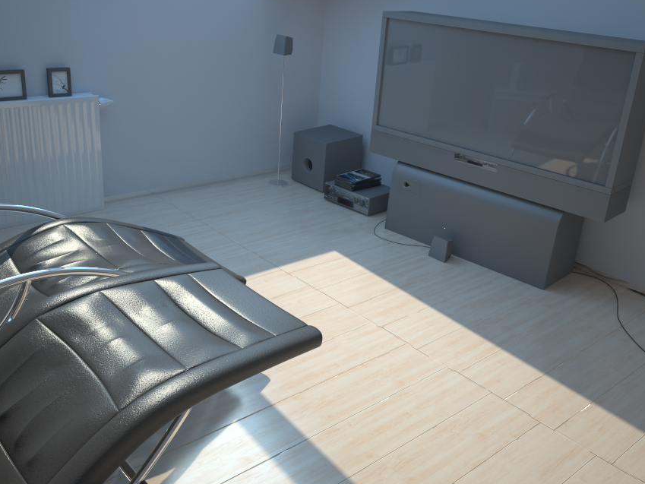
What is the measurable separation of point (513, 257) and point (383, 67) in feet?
5.00

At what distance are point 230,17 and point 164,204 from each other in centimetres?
148

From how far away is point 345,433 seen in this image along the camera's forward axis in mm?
2677

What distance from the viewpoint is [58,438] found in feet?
5.47

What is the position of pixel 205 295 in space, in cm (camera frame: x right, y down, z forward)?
(-38, 18, 220)

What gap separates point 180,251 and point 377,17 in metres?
2.85

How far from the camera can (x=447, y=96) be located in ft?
13.8

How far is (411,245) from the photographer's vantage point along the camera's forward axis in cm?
448

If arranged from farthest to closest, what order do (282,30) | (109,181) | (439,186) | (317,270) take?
(282,30) → (109,181) → (439,186) → (317,270)

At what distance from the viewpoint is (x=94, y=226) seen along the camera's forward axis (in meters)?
3.05

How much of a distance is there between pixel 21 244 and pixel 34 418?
4.41 ft

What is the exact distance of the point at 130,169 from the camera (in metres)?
4.88

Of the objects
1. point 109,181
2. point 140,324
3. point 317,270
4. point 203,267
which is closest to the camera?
point 140,324

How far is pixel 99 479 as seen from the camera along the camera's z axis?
1583 millimetres

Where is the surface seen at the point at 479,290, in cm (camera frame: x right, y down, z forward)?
(92, 28, 394)

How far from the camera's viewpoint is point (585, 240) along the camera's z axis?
424 cm

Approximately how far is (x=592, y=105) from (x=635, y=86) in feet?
0.80

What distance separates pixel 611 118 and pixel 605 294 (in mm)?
1080

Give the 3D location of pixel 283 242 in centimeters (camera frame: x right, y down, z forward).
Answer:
(-25, 0, 439)

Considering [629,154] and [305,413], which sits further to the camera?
[629,154]

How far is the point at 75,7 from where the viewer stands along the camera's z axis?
4.23 metres

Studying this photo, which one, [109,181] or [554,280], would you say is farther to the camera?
[109,181]
